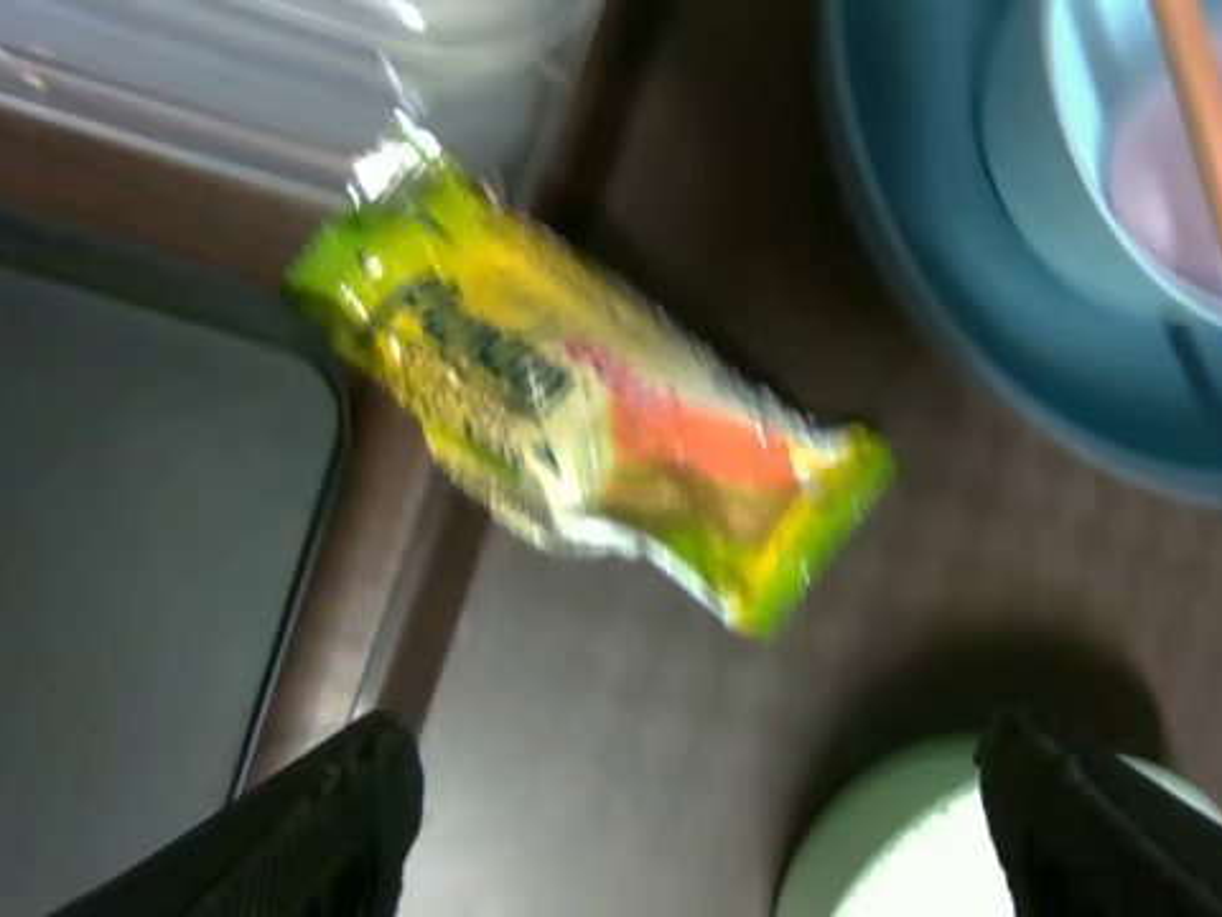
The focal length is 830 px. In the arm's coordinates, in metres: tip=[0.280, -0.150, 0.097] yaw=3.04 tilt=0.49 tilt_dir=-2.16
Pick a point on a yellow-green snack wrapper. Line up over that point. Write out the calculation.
Yellow-green snack wrapper: at (622, 449)
Where the gripper would land: (584, 589)
Error right in the image: about 0.006 m
Error up in the image: about 0.033 m
Image right, in the arm's axes = (cos(yaw), sin(yaw)) = (cos(3.04), sin(3.04)) = (-0.995, 0.101)
Image up, in the arm's axes = (-sin(yaw), cos(yaw)) = (-0.101, -0.995)
Move = error right * image right + error up * image up = 0.006 * (-0.995, 0.101) + 0.033 * (-0.101, -0.995) = (-0.009, -0.032) m
Goal = tip + move = (0.280, -0.150) + (-0.009, -0.032) = (0.271, -0.182) m
Length of the move = sqrt((-0.009)^2 + (-0.032)^2) = 0.033 m
Already lined up (within 0.02 m)? 0.033 >= 0.02, so no
